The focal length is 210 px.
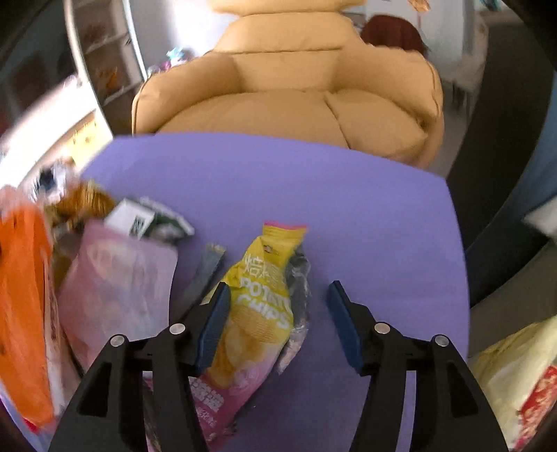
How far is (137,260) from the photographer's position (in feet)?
0.341

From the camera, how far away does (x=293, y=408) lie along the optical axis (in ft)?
0.285

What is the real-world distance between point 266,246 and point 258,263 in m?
0.010

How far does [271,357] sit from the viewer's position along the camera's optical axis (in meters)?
0.093

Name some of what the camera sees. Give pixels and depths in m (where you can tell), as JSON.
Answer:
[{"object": "white carton", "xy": [139, 218], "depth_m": 0.128}, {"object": "cream trash bag", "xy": [515, 376]}, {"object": "pink pouch", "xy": [118, 278]}]

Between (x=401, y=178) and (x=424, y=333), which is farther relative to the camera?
(x=401, y=178)

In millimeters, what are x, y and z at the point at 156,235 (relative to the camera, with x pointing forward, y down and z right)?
(127, 1, -81)

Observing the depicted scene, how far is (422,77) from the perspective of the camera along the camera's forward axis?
257 millimetres

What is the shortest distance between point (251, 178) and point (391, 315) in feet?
0.509

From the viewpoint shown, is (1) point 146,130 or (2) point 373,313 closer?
(2) point 373,313

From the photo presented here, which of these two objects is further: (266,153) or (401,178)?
(266,153)

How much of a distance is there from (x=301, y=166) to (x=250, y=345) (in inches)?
6.18

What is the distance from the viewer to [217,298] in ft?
0.300

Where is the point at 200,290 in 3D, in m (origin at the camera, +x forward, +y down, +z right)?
(0.127, 0.035, -0.049)

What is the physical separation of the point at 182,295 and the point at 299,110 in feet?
1.292

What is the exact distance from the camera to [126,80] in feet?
3.514

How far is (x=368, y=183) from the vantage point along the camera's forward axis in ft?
0.579

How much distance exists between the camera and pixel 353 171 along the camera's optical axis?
0.186 meters
